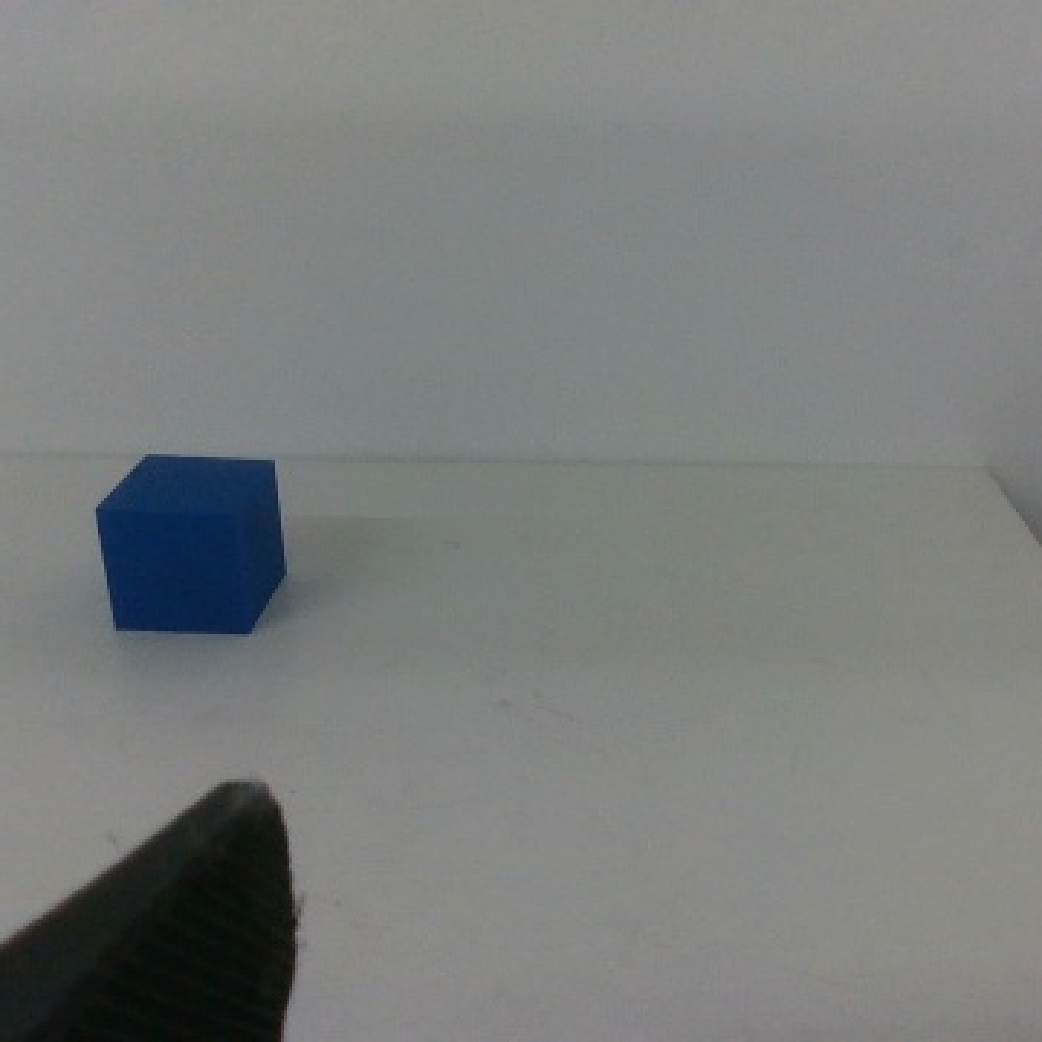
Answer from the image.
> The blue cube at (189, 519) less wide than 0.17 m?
Yes
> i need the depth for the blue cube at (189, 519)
47.6 cm
